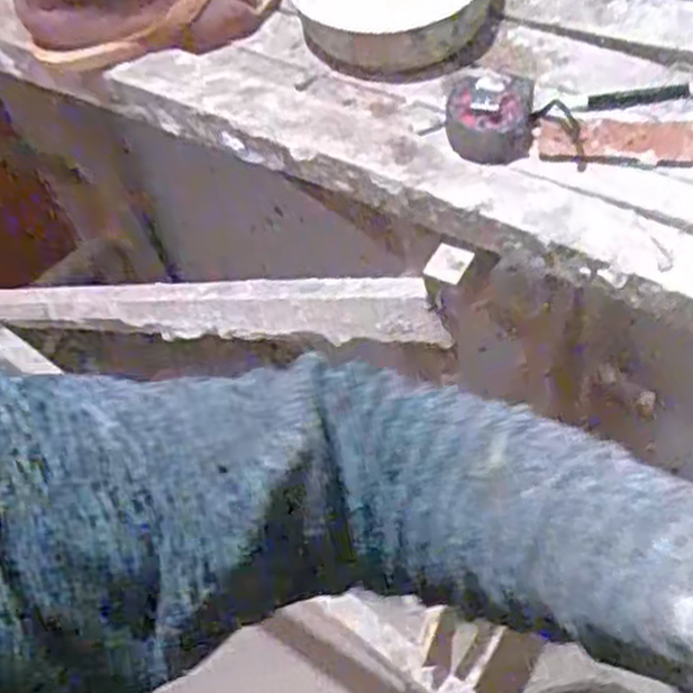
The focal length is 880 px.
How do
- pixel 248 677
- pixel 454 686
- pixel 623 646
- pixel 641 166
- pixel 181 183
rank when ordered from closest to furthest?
pixel 623 646 → pixel 641 166 → pixel 181 183 → pixel 454 686 → pixel 248 677

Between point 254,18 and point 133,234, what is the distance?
270mm

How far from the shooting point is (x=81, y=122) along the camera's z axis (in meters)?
0.907

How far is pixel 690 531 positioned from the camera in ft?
0.782

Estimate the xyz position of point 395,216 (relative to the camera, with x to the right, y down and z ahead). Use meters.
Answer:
(0.044, -0.106, 0.758)

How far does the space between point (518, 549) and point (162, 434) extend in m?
0.115

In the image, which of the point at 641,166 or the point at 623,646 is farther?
the point at 641,166

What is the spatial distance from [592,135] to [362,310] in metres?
0.254

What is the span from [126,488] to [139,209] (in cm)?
75.7

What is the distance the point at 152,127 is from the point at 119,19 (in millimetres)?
115

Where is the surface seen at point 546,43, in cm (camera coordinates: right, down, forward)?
(17.5, -25.9, 79.0)

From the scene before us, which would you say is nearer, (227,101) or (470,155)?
(470,155)

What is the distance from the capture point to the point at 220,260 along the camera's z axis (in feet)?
3.194

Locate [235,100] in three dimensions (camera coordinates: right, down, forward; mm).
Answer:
(-88, -200, 793)

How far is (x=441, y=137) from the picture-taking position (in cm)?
73.8

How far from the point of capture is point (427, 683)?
1068 mm

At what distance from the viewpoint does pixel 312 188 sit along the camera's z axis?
2.610 feet

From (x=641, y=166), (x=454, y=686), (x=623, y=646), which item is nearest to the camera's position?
(x=623, y=646)

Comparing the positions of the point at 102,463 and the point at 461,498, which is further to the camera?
the point at 461,498

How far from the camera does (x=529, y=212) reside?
688 mm

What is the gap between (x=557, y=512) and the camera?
0.267m

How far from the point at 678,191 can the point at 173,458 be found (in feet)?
1.727

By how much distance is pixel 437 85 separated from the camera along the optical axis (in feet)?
2.523
